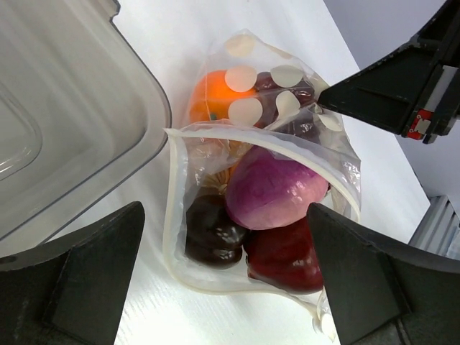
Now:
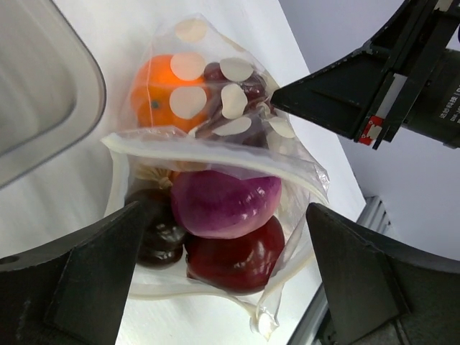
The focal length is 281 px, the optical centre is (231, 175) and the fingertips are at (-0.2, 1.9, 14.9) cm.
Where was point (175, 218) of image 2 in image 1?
[230, 217]
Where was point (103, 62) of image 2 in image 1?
[166, 86]
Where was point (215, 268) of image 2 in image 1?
[274, 266]
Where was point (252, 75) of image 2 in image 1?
[302, 79]
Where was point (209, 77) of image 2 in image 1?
[261, 87]
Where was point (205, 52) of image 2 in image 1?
[256, 63]
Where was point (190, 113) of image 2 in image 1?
[248, 123]
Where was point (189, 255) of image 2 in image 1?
[248, 256]
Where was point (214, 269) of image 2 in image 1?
[273, 267]
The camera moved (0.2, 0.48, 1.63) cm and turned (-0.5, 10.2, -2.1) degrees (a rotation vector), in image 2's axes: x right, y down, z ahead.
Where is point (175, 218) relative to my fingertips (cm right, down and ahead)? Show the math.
Same point in image 1: (230, 217)
Lens distortion: small
Corrected for the turn = (230, 217) rotated by (0.5, -10.2, 2.1) degrees = (178, 214)
Disparity in y = 214 - 218 = -4 px, too small to triangulate
Estimated depth ≈ 21.8 cm
Right of the camera = (x - centre x) * depth / focal length = (175 - 231) * 21.8 / 281 = -4.3 cm
Down from the camera = (y - centre y) * depth / focal length = (218 - 175) * 21.8 / 281 = 3.3 cm
Offset = (right, down, depth) - fingertips = (-4.3, 3.3, 21.8) - (-0.2, 1.9, 14.9) = (-4.1, 1.4, 6.9) cm
Between the fingers? no
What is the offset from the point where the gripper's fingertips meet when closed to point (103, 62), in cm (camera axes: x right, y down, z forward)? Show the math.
Same point in image 1: (166, 86)
Lens distortion: small, but there's too little parallax to triangulate reliably
Estimated depth ≈ 27.3 cm
Right of the camera = (x - centre x) * depth / focal length = (103 - 231) * 27.3 / 281 = -12.4 cm
Down from the camera = (y - centre y) * depth / focal length = (62 - 175) * 27.3 / 281 = -11.0 cm
Offset = (right, down, depth) - fingertips = (-12.4, -11.0, 27.3) - (-0.2, 1.9, 14.9) = (-12.2, -12.9, 12.4) cm
Between the fingers? no
